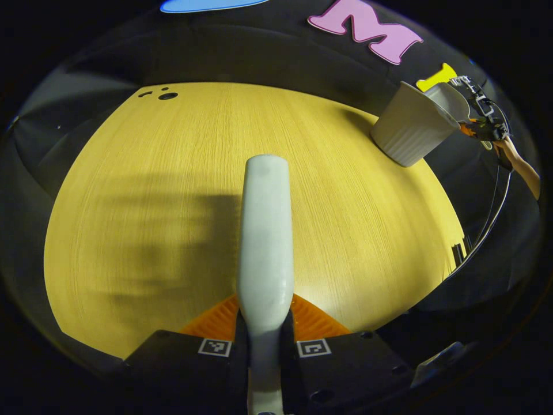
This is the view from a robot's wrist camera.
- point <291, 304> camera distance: 11.3 cm.
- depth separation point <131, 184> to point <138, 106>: 9.0 cm.
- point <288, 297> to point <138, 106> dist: 53.3 cm.
